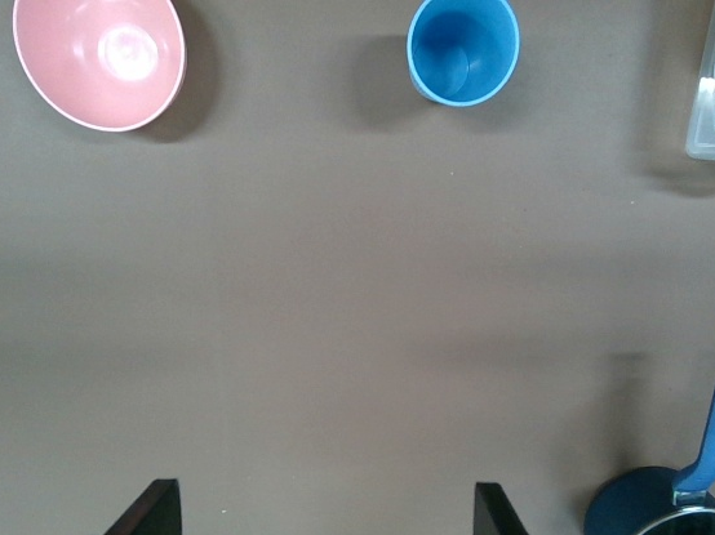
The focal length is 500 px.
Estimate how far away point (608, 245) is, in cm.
52.3
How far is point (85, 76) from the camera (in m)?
0.440
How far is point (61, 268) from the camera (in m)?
0.513
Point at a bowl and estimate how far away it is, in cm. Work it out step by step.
Position in the image: (102, 61)
Edge pixels: (22, 65), (185, 65)
Size in the image = 185 - 22 = 163 px
True size: about 13.5 cm
Distance from the camera = focal length * true size / size in the image = 500 * 13.5 / 163 = 41.4 cm
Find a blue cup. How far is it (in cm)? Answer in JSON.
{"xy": [463, 41], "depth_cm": 44.4}
